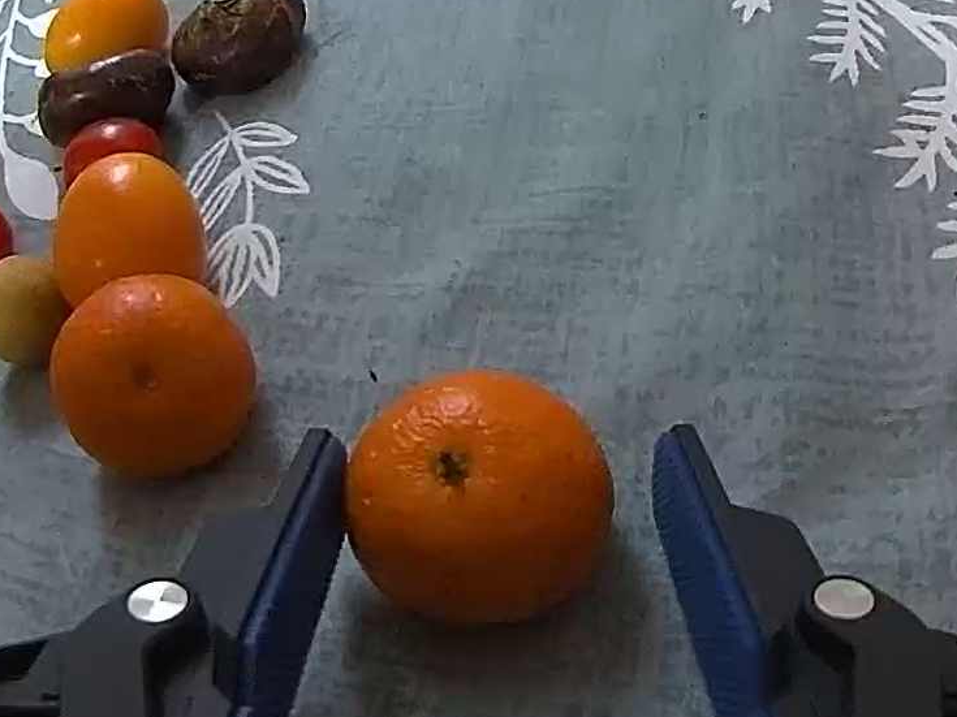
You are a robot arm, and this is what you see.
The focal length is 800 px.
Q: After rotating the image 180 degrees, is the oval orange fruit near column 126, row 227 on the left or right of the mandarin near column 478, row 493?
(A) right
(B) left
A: A
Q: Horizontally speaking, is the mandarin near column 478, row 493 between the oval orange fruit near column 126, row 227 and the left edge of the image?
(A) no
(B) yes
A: A
